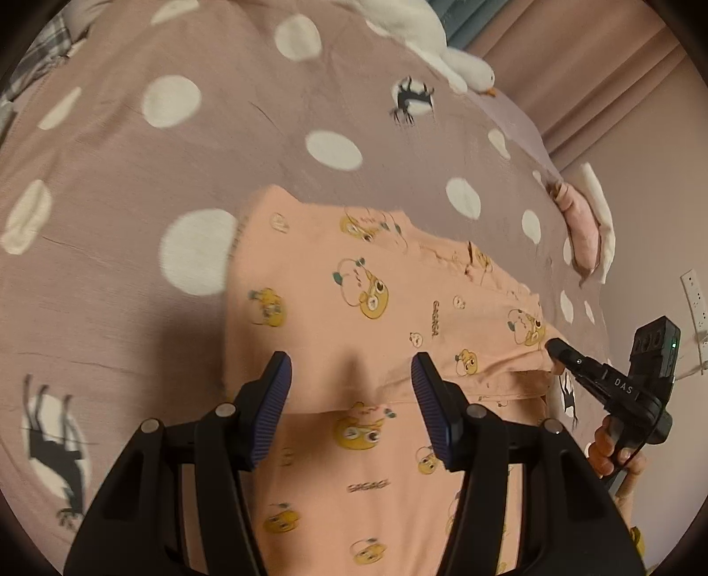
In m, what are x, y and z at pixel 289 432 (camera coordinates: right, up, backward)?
(-0.039, -0.086, -0.146)

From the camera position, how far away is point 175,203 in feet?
0.559

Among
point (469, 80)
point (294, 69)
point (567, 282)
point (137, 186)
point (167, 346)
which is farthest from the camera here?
point (469, 80)

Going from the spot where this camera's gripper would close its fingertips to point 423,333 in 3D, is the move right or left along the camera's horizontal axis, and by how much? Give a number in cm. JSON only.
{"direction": "right", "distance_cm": 5.9}

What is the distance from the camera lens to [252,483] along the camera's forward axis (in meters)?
0.125

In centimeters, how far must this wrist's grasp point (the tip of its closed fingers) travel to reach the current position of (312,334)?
5.6

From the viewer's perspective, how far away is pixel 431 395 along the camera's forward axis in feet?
0.302

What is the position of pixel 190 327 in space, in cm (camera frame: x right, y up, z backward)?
(-10.4, -2.3, -14.8)

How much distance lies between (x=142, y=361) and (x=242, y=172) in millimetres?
174

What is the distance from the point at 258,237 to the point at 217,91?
0.627 feet

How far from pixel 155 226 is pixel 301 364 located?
14.7 centimetres

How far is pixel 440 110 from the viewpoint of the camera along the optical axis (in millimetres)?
343

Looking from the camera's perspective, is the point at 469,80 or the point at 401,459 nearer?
the point at 401,459

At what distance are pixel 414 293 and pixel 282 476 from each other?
179mm

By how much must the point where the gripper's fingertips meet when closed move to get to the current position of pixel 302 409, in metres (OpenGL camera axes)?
(-0.032, -0.039, -0.025)

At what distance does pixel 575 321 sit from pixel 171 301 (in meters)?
0.646

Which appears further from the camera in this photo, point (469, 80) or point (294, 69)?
point (469, 80)

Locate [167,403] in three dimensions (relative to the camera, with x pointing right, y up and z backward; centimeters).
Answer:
(-11.0, -6.7, -12.2)

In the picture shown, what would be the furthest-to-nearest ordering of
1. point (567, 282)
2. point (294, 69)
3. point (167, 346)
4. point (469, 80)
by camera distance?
1. point (469, 80)
2. point (567, 282)
3. point (294, 69)
4. point (167, 346)

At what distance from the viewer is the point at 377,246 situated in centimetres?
23.6

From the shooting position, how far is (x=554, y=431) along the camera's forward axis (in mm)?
61

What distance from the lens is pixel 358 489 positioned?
0.481ft

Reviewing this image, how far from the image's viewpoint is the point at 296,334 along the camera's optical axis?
0.173 metres

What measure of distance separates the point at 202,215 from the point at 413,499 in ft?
0.887

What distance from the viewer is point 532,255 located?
412 mm

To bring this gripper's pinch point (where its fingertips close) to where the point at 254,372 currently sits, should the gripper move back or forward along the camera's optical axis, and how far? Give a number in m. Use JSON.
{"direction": "forward", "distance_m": 0.022}
